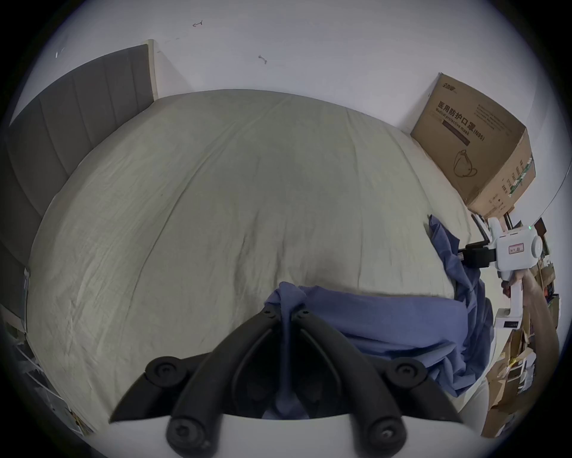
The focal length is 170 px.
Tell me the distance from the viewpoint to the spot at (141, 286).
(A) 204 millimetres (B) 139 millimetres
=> (B) 139 millimetres
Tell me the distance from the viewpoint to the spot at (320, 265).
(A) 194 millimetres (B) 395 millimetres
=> (A) 194 millimetres
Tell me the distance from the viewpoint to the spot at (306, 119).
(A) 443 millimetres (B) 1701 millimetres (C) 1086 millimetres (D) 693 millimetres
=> (A) 443 millimetres
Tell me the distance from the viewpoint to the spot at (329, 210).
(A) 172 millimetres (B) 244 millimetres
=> (B) 244 millimetres
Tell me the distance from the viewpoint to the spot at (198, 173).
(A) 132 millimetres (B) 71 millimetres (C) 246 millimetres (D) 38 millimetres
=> (C) 246 millimetres
